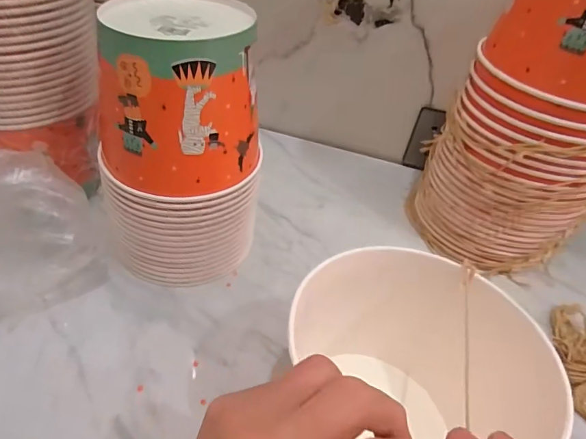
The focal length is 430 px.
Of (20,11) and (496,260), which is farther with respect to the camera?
(496,260)

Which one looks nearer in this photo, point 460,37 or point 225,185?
point 225,185

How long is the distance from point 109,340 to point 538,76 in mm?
452

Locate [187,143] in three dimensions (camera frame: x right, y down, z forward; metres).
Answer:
(-0.088, -0.062, 0.342)

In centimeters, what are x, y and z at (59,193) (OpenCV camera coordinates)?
(-22.5, -2.5, 38.4)

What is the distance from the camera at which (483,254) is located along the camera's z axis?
1.716ft

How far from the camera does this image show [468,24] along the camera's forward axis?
54.3 centimetres

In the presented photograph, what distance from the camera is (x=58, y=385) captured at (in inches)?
13.76

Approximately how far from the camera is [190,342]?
0.400 metres

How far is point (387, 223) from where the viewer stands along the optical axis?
0.556 m

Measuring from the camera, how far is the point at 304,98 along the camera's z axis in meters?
0.634

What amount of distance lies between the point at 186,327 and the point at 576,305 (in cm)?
41.0

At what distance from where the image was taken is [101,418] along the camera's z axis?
13.30 inches

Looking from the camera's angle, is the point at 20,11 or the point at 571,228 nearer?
the point at 20,11

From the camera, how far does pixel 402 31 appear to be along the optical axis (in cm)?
56.4

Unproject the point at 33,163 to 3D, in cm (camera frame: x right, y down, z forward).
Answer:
(-24.3, -5.3, 36.8)

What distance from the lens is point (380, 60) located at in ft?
1.938

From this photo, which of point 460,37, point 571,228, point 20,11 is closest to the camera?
point 20,11

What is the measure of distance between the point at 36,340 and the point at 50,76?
0.257 m

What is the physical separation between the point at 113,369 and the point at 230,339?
110 millimetres

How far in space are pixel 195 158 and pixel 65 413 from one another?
23.8 cm

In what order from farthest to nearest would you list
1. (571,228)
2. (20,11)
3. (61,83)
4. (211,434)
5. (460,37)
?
(460,37) > (571,228) > (61,83) > (20,11) > (211,434)

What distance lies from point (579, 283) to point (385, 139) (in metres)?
0.287
